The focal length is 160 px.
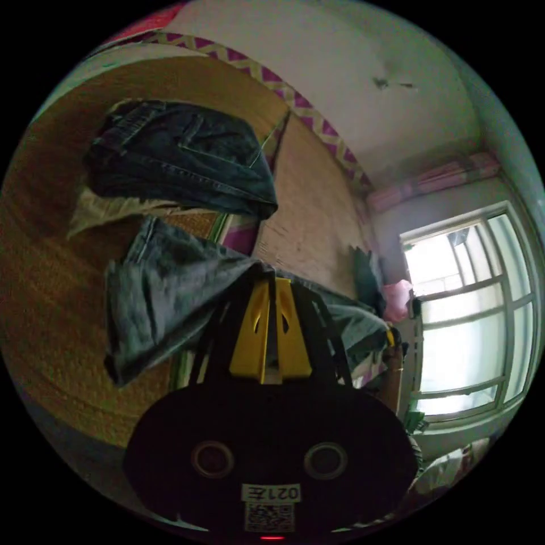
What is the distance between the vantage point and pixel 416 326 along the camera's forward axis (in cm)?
132.1

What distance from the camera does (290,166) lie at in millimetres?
699

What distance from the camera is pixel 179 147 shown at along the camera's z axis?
21.7 cm

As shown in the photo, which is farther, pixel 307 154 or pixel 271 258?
pixel 307 154

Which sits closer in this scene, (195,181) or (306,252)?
(195,181)

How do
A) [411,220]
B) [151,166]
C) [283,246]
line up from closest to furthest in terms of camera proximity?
1. [151,166]
2. [283,246]
3. [411,220]

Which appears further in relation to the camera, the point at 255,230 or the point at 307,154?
the point at 307,154

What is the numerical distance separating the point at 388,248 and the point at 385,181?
974mm

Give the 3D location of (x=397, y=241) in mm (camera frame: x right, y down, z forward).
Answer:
(1487, -427, 1614)

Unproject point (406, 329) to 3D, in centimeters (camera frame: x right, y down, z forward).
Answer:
(146.7, 59.9, 140.3)

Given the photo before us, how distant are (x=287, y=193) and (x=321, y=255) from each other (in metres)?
0.30

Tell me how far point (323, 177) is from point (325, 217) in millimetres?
444

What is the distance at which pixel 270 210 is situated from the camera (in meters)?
0.40

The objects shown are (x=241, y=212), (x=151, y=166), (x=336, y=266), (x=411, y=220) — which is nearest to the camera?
(x=151, y=166)

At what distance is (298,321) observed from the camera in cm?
8.5

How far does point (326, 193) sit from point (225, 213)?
2.705 ft

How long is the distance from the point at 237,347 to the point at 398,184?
99.92 inches

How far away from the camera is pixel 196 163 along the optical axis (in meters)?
0.24

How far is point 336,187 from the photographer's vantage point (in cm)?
114.8

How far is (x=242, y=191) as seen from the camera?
1.052ft

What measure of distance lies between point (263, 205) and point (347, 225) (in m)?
0.90

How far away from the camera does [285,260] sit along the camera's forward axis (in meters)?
0.52

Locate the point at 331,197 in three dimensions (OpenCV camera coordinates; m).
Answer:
(0.373, -0.535, 0.983)
